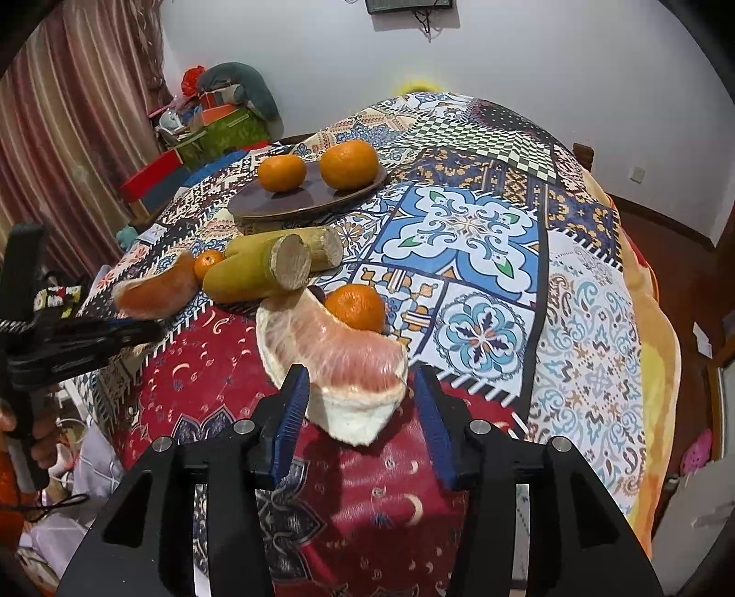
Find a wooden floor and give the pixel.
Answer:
(668,264)

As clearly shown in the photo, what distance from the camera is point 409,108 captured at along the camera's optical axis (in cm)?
48.5

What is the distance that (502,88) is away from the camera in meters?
0.926

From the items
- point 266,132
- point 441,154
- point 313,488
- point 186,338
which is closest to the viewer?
point 313,488

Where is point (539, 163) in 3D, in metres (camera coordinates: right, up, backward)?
(0.260, 0.203, -0.311)

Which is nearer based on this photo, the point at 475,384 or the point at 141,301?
the point at 475,384

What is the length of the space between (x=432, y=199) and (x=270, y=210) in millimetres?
183

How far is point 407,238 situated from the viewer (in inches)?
8.73

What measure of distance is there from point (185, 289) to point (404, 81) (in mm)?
1451

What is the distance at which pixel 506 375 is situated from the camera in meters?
0.144

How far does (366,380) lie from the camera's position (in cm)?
11.9

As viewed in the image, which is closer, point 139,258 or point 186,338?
point 186,338

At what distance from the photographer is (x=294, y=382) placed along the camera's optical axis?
103mm

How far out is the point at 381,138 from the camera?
1.438ft

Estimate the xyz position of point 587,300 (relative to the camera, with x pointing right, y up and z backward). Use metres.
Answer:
(0.172, 0.003, -0.164)

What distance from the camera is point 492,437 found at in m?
0.069

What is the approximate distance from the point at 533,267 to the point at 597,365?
0.090 m

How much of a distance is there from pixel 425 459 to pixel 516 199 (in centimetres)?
26.1

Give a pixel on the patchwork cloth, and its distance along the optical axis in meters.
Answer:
(483,230), 0.216 meters

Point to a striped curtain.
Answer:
(69,138)
